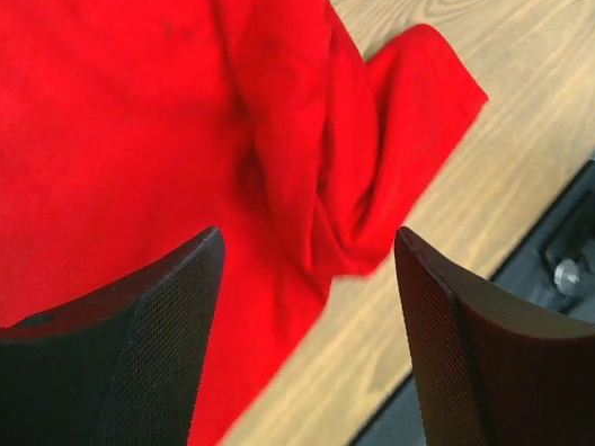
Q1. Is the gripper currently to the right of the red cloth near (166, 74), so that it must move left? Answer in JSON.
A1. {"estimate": true}

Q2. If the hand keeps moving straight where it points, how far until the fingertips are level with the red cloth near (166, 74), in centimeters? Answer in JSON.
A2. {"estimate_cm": 9.4}

